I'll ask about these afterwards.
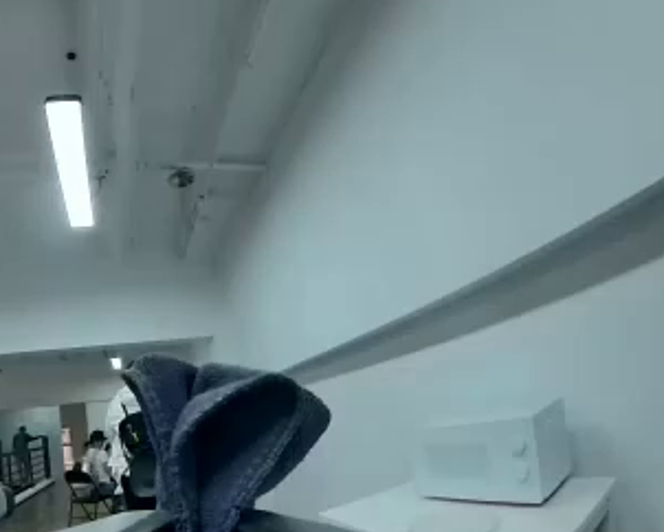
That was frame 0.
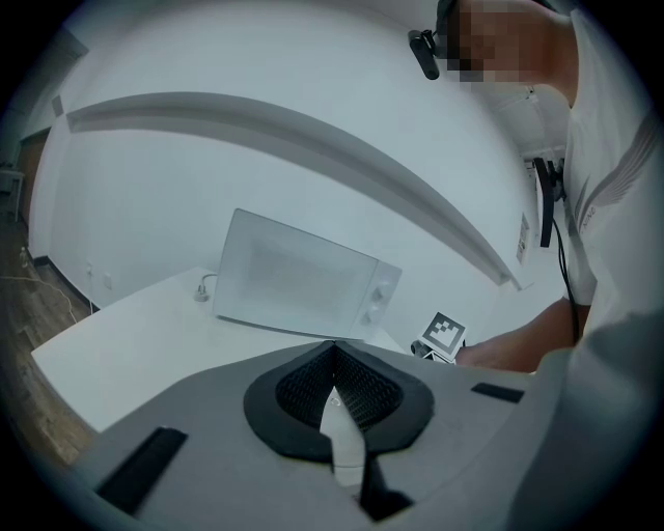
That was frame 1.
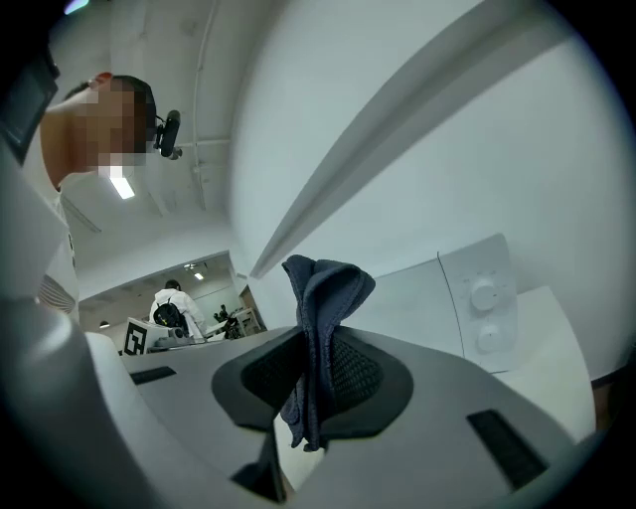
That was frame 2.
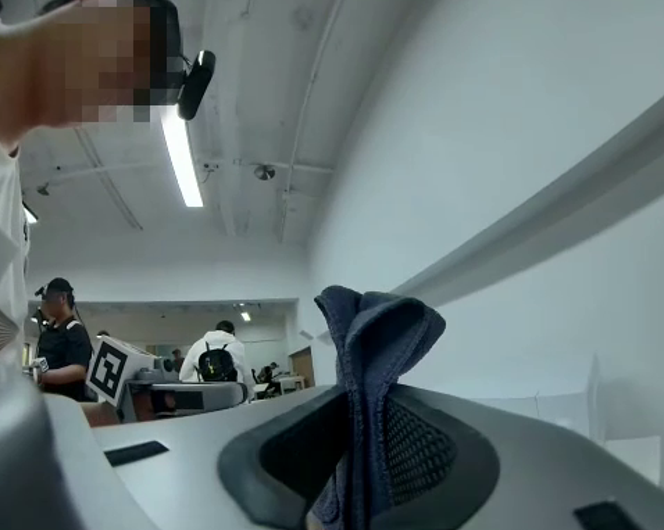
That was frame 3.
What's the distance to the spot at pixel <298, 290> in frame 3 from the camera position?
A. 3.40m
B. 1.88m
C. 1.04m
A.
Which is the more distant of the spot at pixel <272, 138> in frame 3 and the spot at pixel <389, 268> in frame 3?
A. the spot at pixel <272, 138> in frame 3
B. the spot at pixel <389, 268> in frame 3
A.
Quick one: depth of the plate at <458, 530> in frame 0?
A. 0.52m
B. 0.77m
B.
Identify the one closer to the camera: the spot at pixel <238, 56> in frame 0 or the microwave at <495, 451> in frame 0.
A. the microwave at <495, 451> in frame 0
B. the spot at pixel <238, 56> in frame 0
A.
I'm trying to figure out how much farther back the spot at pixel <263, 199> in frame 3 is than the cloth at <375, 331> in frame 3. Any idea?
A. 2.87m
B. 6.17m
A.
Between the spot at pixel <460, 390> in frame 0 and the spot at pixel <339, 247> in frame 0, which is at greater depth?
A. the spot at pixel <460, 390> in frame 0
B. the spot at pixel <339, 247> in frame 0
B.
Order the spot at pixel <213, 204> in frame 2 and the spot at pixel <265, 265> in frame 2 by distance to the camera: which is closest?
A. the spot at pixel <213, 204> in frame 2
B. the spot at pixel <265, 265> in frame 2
B.
